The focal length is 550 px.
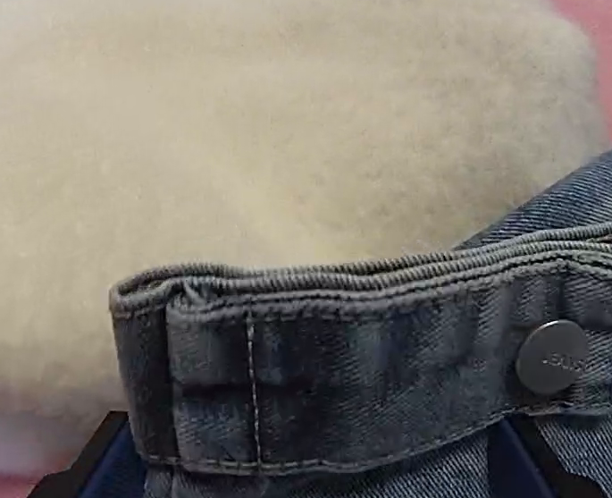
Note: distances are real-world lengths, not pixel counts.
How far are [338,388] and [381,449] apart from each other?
18mm

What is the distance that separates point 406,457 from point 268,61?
0.111 metres

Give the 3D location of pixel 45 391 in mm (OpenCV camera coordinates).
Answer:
(-57, 30, 107)

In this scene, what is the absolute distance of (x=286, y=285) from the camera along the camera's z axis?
88 mm

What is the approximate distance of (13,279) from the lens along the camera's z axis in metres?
0.111

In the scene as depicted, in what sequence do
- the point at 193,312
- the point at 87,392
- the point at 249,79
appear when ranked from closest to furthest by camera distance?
the point at 193,312, the point at 87,392, the point at 249,79

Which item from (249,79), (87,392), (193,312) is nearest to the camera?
(193,312)

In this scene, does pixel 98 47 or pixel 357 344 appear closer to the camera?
pixel 357 344

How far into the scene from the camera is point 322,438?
0.326ft

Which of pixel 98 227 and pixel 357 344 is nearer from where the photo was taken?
pixel 357 344

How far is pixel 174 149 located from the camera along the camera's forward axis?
0.437 feet

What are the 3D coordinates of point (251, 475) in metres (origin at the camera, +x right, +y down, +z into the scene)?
(-0.011, 0.044, 0.102)

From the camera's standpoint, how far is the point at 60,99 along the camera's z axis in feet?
0.472

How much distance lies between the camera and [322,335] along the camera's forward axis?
9.0 centimetres

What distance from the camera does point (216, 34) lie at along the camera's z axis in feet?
0.525

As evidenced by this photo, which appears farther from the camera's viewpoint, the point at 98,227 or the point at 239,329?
the point at 98,227

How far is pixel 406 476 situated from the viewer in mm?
106

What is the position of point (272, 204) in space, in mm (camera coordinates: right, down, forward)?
(-8, -10, 126)

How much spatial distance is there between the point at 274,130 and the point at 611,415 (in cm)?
10.6

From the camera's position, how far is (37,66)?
0.499 feet

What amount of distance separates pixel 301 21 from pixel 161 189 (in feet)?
0.242

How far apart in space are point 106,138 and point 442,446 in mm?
111
